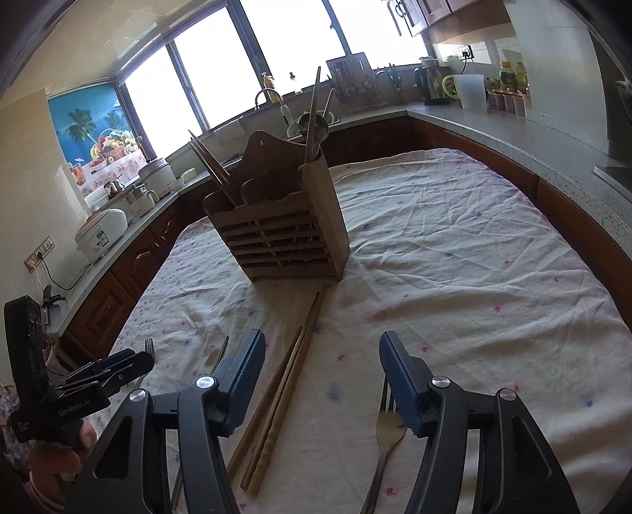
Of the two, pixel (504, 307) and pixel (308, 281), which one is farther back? pixel (308, 281)
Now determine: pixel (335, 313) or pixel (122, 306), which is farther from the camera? pixel (122, 306)
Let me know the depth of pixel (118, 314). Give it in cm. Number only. 83
